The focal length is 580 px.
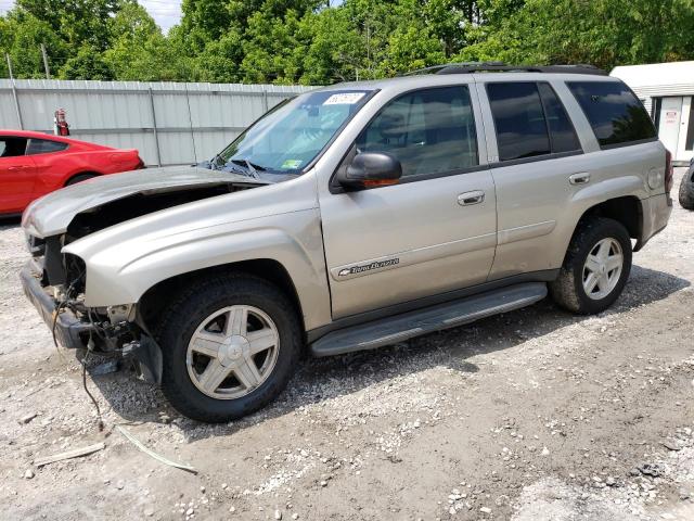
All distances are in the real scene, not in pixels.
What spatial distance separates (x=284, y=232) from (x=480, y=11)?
2978 cm

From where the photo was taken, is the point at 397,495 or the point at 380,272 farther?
the point at 380,272

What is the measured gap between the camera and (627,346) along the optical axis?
4.21 meters

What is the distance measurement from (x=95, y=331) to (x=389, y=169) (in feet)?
5.77

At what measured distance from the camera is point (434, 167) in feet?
12.2

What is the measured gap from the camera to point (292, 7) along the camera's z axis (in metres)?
37.7

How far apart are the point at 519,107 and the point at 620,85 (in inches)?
52.3

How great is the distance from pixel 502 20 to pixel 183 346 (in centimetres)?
2808

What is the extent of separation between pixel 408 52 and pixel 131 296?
2595cm

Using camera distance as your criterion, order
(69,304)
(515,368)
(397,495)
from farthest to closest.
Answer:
(515,368), (69,304), (397,495)

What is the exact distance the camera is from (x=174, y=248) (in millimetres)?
2889

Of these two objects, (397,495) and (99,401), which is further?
(99,401)

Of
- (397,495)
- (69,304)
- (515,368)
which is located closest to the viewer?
(397,495)

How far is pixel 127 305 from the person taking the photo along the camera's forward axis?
2869mm

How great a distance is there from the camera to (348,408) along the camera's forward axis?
3.42m

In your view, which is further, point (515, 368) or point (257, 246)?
point (515, 368)

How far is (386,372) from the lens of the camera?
12.6 ft

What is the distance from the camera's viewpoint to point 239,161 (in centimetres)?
395

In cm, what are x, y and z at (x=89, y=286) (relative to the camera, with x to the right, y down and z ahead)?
(-126, 13, 286)

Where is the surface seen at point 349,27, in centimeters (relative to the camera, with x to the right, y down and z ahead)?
(15, -1256, 3142)

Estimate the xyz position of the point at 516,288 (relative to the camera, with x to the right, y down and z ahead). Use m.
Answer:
(1.26, 0.20, 4.31)

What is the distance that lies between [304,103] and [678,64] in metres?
15.6

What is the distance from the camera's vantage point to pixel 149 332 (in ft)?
9.82
